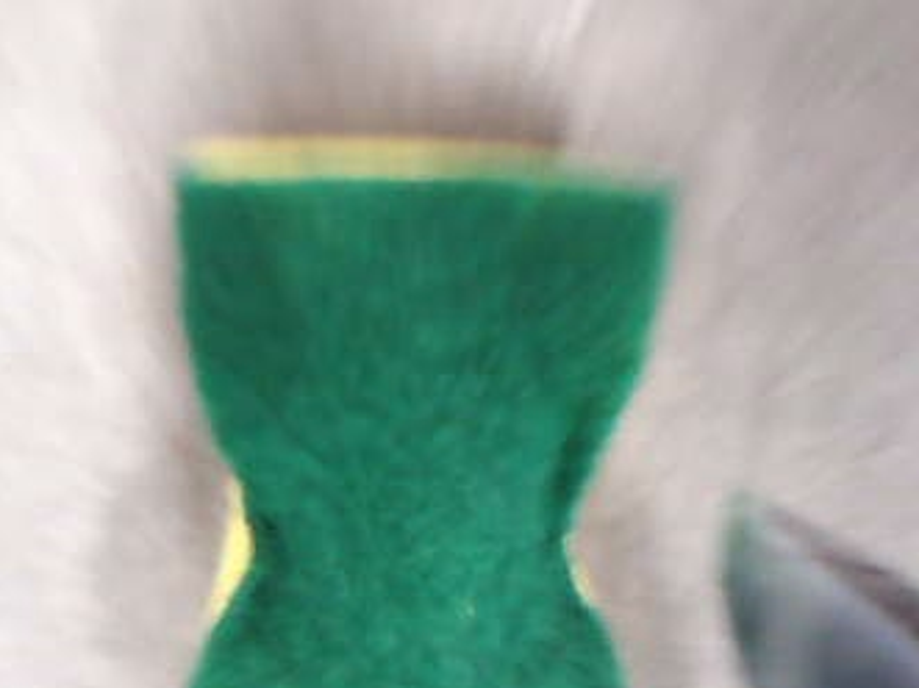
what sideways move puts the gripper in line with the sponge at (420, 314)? 13 millimetres to the right
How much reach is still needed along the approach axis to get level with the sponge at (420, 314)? about 35 millimetres
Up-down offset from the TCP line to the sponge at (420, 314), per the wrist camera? 9 millimetres up
